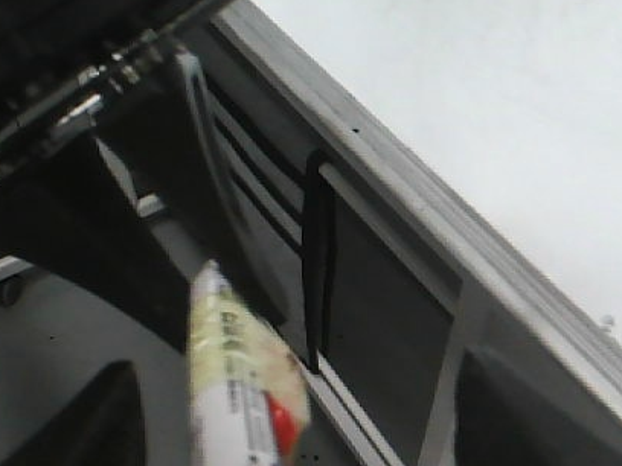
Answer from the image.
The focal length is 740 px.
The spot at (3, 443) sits 119cm from the camera.
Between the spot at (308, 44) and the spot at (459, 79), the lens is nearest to the spot at (459, 79).
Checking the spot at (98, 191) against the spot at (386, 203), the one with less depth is the spot at (98, 191).
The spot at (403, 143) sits 33cm from the camera.
